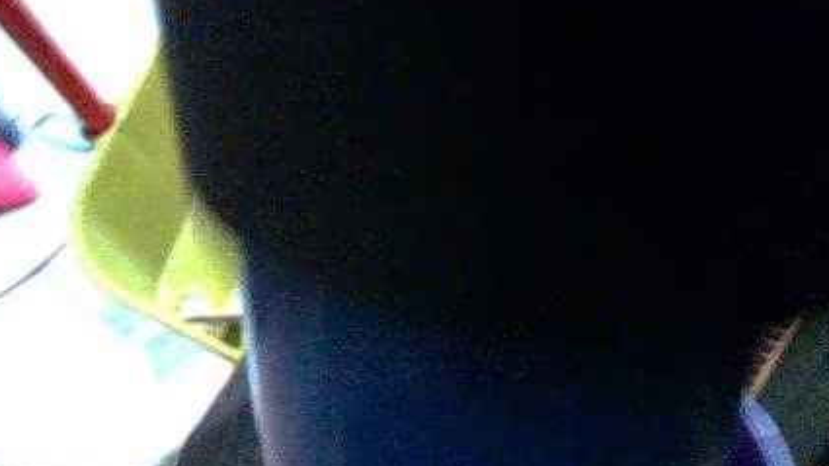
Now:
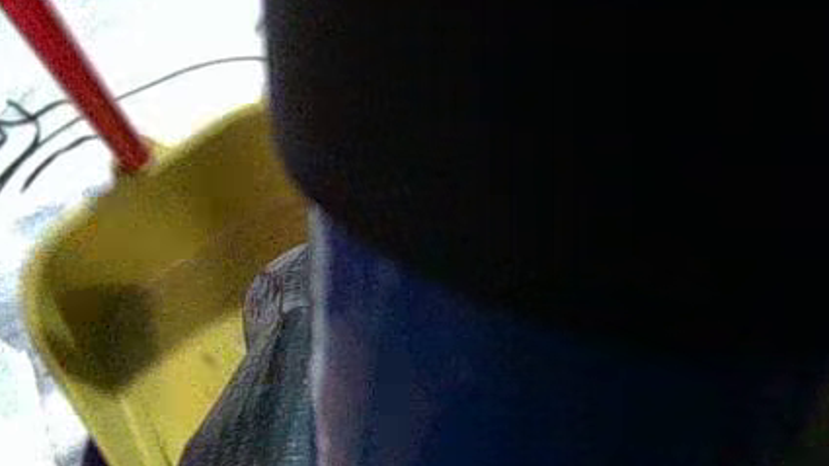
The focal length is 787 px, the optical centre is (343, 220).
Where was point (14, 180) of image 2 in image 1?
hidden
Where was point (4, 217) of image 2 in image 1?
hidden
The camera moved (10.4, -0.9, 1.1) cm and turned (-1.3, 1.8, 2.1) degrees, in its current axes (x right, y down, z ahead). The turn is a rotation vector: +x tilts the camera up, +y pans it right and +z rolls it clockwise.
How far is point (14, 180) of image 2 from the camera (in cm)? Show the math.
Match in image 1: hidden, so can't triangulate
Depth ≈ 115.3 cm
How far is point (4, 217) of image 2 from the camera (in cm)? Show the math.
Match in image 1: hidden, so can't triangulate
Depth ≈ 110.4 cm
